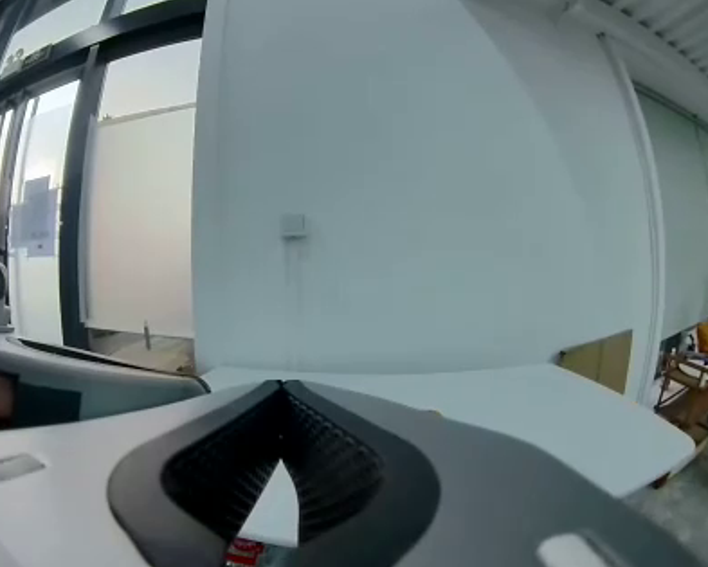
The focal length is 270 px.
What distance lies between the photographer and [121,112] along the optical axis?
0.974 metres

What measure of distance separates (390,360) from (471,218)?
0.565 m

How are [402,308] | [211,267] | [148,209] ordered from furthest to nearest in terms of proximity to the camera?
[148,209]
[402,308]
[211,267]

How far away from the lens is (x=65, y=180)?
89.6 cm

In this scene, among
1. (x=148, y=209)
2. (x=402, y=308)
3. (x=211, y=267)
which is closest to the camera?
(x=211, y=267)

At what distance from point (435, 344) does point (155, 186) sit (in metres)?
1.411

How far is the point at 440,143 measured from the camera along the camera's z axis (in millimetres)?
901

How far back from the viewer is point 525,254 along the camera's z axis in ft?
3.248

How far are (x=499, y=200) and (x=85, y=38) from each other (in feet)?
8.081

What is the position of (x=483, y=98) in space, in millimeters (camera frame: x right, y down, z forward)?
(538, -689, 909)

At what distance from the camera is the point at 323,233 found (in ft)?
2.894

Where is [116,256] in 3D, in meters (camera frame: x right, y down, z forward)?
(-1.200, -0.111, 1.052)

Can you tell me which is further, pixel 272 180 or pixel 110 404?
pixel 272 180

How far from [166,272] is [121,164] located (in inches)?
26.14

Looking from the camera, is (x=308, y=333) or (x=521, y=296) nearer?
(x=308, y=333)

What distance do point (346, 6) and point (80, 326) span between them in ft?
6.779

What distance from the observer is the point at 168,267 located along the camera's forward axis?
108.6 centimetres

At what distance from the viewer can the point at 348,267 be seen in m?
0.905

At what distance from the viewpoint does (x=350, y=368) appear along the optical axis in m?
0.937

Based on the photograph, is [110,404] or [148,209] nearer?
[110,404]

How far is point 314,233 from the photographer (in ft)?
2.881

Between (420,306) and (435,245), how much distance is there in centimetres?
21.2

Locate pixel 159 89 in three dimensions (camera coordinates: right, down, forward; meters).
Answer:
(-1.004, -1.053, 0.995)
